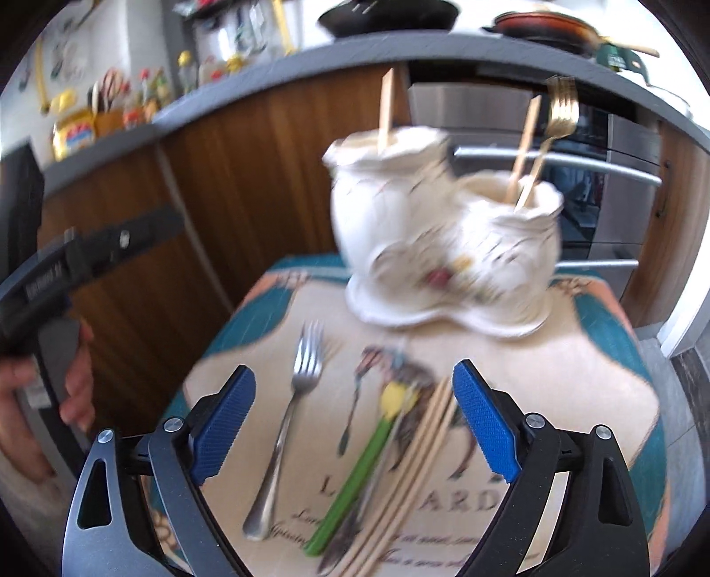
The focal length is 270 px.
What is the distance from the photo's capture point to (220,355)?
0.799 feet

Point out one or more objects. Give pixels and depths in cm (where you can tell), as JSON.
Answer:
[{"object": "silver fork", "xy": [289, 422], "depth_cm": 18.4}, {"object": "taller jar", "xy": [382, 213], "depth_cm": 16.2}, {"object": "gold fork", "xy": [560, 111]}, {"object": "small spoon", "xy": [362, 477], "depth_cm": 14.3}]

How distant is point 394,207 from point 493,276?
77mm

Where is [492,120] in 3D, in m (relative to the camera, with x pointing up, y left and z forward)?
(0.269, -0.214, 0.323)

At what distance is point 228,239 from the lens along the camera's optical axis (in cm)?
52.0

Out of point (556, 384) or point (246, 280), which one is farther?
point (246, 280)

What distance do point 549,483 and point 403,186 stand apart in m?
0.158

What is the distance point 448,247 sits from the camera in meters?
0.170

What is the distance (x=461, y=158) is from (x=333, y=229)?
0.255 metres

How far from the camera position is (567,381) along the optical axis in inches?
6.17

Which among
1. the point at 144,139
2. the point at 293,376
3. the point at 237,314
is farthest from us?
the point at 144,139

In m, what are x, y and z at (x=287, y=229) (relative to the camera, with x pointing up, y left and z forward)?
(0.120, 0.128, 0.496)

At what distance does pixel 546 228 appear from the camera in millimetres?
138

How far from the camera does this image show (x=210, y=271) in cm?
57.2

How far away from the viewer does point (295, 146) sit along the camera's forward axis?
391mm

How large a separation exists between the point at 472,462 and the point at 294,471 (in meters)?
0.117

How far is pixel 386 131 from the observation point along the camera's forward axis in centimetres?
19.0

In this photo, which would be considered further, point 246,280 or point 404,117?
point 246,280
